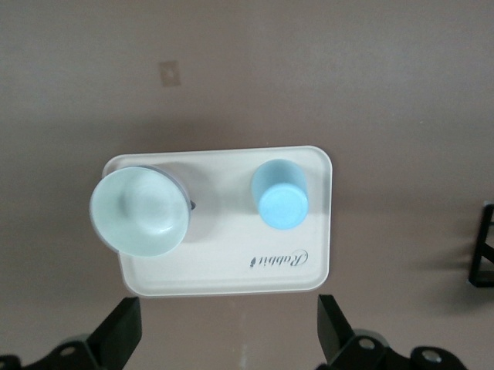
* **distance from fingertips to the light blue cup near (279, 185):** 182 millimeters
